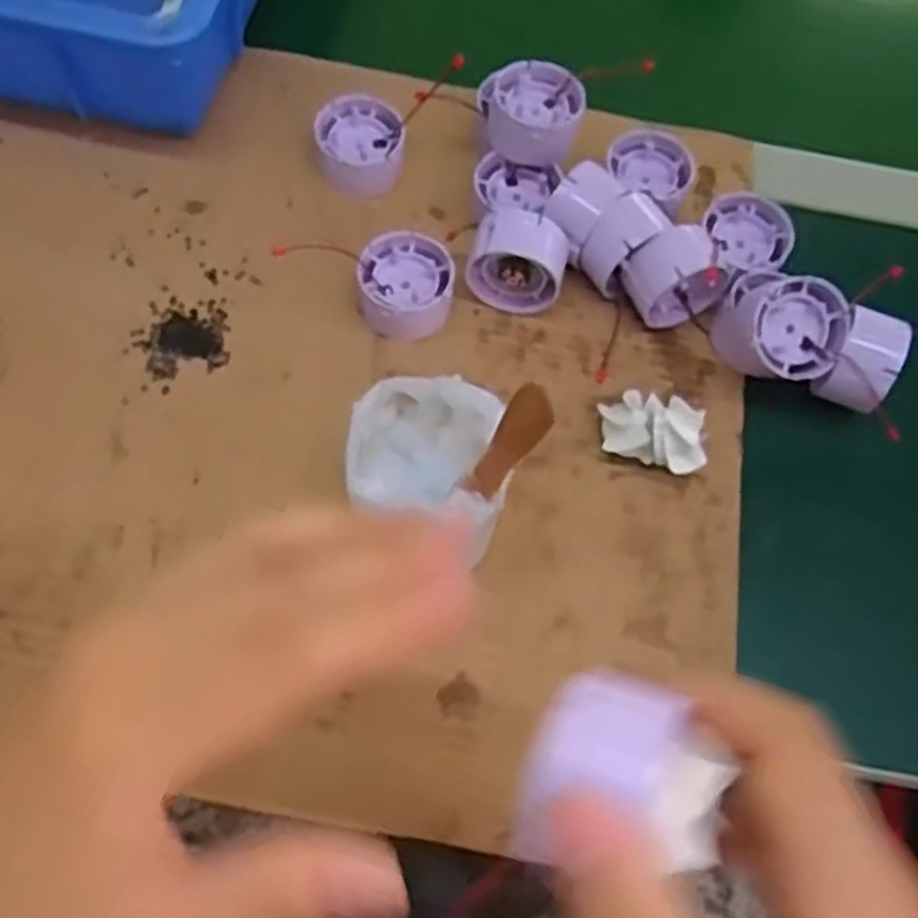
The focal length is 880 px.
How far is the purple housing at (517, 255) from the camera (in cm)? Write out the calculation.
Edge pixels: (531, 211), (504, 311)
Physical span ≈ 5.1 cm
Span in the image = √((531 − 504)² + (311 − 211)²) = 104 px
Distance from the camera = focal length × physical span / span in the image = 880 × 5.1 / 104 = 43.2 cm
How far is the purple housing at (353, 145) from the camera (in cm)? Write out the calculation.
Edge pixels: (359, 94), (359, 195)
Physical span ≈ 5.4 cm
Span in the image = 195 − 94 = 101 px
Distance from the camera = focal length × physical span / span in the image = 880 × 5.4 / 101 = 47.0 cm
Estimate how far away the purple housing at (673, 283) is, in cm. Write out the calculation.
Edge pixels: (627, 296), (712, 244)
Physical span ≈ 5.0 cm
Span in the image = √((712 − 627)² + (296 − 244)²) = 100 px
Distance from the camera = focal length × physical span / span in the image = 880 × 5.0 / 100 = 44.0 cm
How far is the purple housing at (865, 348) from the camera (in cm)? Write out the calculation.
Edge pixels: (890, 315), (840, 406)
Physical span ≈ 5.0 cm
Span in the image = √((890 − 840)² + (406 − 315)²) = 104 px
Distance from the camera = focal length × physical span / span in the image = 880 × 5.0 / 104 = 42.3 cm
